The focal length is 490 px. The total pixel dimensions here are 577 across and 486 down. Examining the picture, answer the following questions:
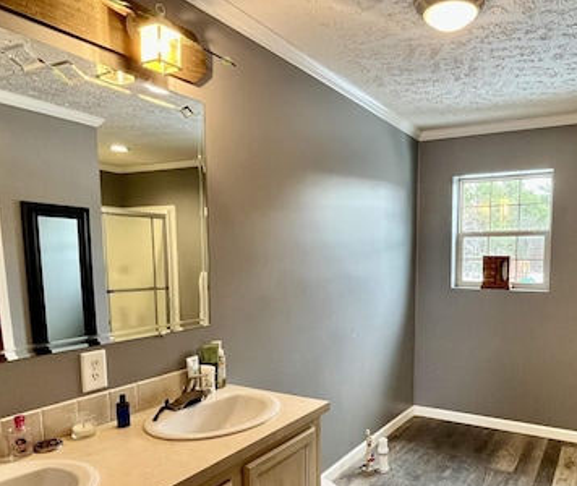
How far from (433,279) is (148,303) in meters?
2.83

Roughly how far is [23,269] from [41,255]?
0.24 feet

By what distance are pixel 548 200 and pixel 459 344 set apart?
4.20 feet

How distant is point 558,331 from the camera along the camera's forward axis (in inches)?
139

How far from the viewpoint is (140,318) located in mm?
1764

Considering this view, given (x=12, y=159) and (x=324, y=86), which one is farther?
(x=324, y=86)

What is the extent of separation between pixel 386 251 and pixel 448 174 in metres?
0.95

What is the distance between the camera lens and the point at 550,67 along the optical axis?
8.94 feet

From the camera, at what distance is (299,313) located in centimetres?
258

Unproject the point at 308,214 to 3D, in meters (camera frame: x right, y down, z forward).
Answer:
(0.11, -0.13, 2.68)

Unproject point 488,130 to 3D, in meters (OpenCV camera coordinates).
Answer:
(1.52, -0.82, 3.82)

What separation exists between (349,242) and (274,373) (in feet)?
3.46

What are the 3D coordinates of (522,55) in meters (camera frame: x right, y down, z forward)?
(1.18, -0.91, 2.57)

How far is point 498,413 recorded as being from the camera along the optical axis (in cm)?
372

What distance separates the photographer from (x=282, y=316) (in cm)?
246

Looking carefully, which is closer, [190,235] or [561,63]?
[190,235]

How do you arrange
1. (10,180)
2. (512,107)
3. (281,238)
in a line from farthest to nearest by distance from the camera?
(512,107) > (281,238) > (10,180)

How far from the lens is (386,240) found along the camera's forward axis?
3.56 m

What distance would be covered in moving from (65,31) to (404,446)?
10.5 ft

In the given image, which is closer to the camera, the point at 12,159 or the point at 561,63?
the point at 12,159

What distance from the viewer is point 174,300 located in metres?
1.90

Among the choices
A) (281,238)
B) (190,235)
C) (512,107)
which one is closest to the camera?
(190,235)

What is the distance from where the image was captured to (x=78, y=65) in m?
1.62
